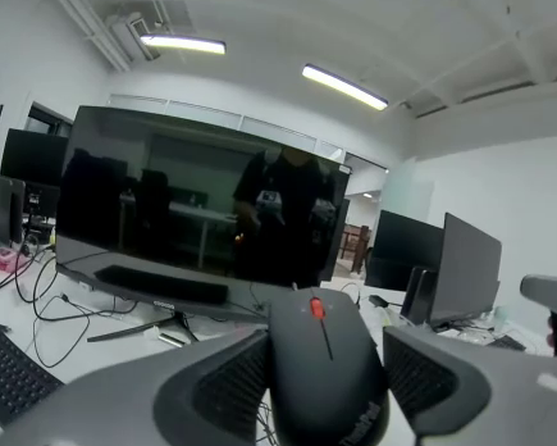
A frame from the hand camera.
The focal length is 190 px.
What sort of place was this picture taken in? It looks like an office or lab with white desks and several monitors.
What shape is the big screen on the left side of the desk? It is a wide rectangle that looks slightly curved.
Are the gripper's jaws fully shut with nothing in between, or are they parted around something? They are parted, with a dark computer mouse held between them.
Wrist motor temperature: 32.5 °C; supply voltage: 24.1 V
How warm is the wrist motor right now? The wrist motor is at 32.5 °C.
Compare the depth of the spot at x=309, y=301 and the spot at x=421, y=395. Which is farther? The spot at x=309, y=301.
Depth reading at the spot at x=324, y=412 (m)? 0.07 meters.
